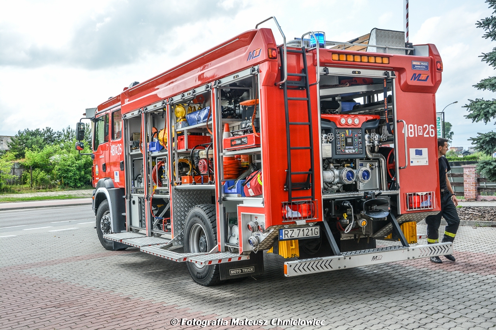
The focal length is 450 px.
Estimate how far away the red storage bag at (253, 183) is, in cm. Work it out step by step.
Opposite edges: (254, 171), (254, 196)
Physical size ≈ 28.8 cm
Size in pixels = 196 - 171 = 25 px
Depth = focal length * physical size / size in pixels = 450 * 28.8 / 25 = 518.4 cm
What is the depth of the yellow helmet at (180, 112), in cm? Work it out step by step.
Opposite edges: (180, 104), (180, 118)
Physical size ≈ 22.5 cm
Size in pixels = 118 - 104 = 14 px
Depth = focal length * physical size / size in pixels = 450 * 22.5 / 14 = 723.2 cm
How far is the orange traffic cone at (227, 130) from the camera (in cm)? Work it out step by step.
Opposite edges: (225, 123), (227, 137)
Physical size ≈ 19.3 cm
Size in pixels = sqrt((227 - 225)^2 + (137 - 123)^2) = 14 px
Depth = focal length * physical size / size in pixels = 450 * 19.3 / 14 = 620.4 cm
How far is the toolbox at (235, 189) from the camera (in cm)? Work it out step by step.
Opposite edges: (223, 188), (243, 188)
Physical size ≈ 25.4 cm
Size in pixels = 243 - 223 = 20 px
Depth = focal length * physical size / size in pixels = 450 * 25.4 / 20 = 571.5 cm
